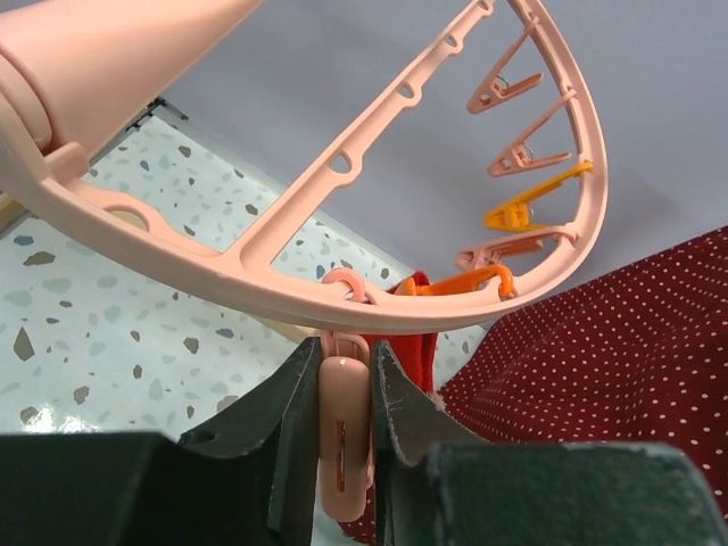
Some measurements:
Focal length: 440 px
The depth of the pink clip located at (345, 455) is 12.1 centimeters.
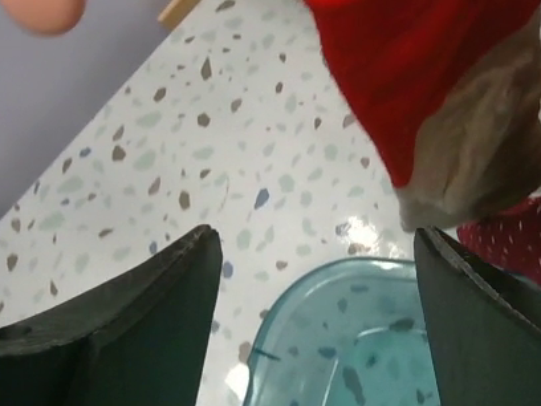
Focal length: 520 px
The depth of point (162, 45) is 63.6 centimeters.
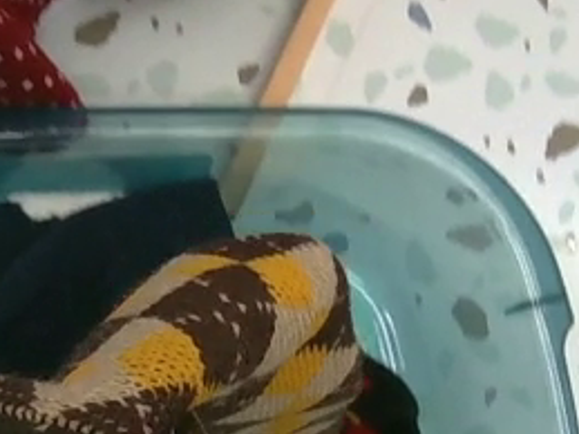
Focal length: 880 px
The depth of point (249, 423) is 14.5 centimeters.
